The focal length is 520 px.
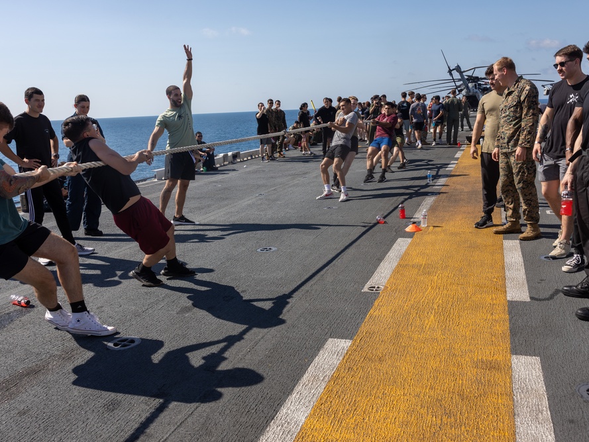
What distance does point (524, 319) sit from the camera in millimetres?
4186

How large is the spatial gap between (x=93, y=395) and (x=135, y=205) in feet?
7.22

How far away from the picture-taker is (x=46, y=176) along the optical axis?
12.7 feet

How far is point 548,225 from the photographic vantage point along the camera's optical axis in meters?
7.32

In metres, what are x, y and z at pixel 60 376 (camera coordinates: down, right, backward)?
(1.09, -1.64, -3.68)

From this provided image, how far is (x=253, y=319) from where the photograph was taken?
14.8 ft

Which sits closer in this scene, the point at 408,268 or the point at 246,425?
the point at 246,425

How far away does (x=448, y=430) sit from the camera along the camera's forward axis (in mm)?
2818

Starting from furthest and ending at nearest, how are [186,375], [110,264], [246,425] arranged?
[110,264] → [186,375] → [246,425]

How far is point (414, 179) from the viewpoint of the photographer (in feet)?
41.1

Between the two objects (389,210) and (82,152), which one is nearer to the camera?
(82,152)

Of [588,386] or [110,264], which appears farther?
[110,264]

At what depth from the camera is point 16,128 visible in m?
6.74

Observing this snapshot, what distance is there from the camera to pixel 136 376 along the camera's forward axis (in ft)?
11.9

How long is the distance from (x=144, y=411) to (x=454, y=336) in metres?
2.30

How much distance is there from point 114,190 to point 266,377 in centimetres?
258

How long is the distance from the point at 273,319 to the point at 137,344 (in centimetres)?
112

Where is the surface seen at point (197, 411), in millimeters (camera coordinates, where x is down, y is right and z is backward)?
(1147, -587, -3155)

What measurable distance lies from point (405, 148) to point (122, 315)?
17.8 m

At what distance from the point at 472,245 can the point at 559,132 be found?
166 cm

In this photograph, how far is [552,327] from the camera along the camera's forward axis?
4.00 m

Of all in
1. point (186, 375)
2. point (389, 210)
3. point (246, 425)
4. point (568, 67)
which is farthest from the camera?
point (389, 210)

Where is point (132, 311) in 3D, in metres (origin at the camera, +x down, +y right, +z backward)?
(0.84, -1.51, -4.89)
